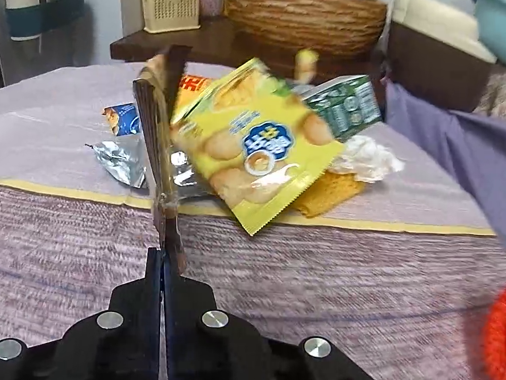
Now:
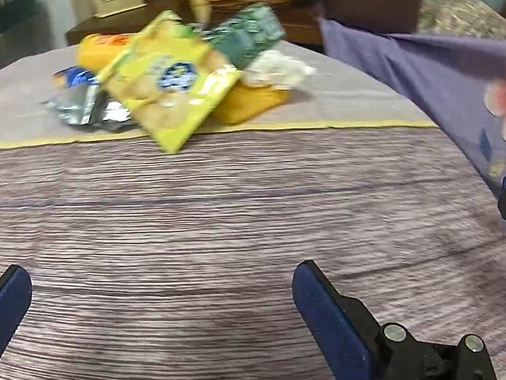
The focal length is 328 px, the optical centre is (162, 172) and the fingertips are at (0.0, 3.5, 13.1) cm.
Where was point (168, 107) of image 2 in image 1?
[253, 176]
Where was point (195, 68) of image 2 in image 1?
[289, 133]
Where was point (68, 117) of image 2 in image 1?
[117, 169]
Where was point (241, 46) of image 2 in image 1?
[337, 125]
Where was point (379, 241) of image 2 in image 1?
[437, 378]
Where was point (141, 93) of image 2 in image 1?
[220, 153]
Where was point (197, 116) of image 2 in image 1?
[287, 194]
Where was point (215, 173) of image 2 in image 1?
[290, 284]
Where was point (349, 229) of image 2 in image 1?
[414, 364]
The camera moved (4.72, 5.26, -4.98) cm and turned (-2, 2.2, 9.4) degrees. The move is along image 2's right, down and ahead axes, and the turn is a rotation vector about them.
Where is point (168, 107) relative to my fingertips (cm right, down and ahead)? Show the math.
Same point in image 1: (253, 176)
Lens distortion: small
With the camera's turn undone = (253, 176) rotated by (2, -2.2, -9.4) degrees = (238, 151)
Shift in x = 238 - 168 = 70 px
Pixels from centre = 238 - 162 = 76 px
Depth = (focal length * move right - pixels from centre * move ahead) / shift = (328 * 4.72 - 76 * (-4.98)) / 70 = (1548.16 - (-378.48)) / 70 = 1926.64 / 70 = 27.5 cm
Right of the camera = (x - centre x) * depth / focal length = (168 - 162) * 27.5 / 328 = 0.5 cm
Down from the camera = (y - centre y) * depth / focal length = (107 - 172) * 27.5 / 328 = -5.4 cm
Offset = (right, down, depth) - fingertips = (0.5, -5.4, 27.5) - (0.0, 3.5, 13.1) = (0.5, -8.9, 14.4) cm
Is that point where the fingertips would close? no
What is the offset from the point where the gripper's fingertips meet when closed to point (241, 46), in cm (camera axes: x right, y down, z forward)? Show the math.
Same point in image 1: (337, 125)
Lens distortion: too large to triangulate
Estimated depth ≈ 28.9 cm
Right of the camera ≈ 7.6 cm
Down from the camera ≈ -12.1 cm
Offset = (right, down, depth) - fingertips = (7.6, -12.1, 28.9) - (0.0, 3.5, 13.1) = (7.6, -15.6, 15.8) cm
Is that point where the fingertips would close? no
